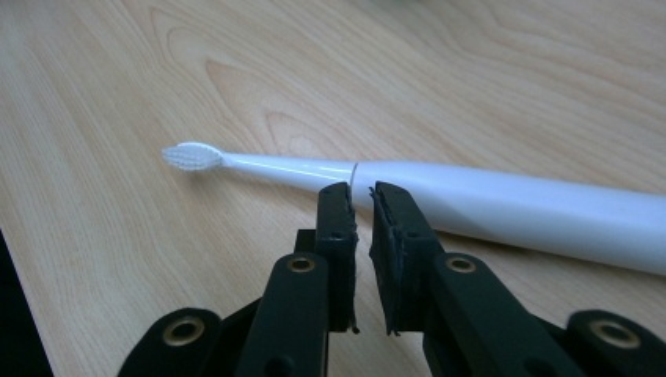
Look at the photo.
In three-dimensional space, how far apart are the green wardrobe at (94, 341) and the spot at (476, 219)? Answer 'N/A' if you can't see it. N/A
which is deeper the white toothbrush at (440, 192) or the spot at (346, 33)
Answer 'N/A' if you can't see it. The spot at (346, 33)
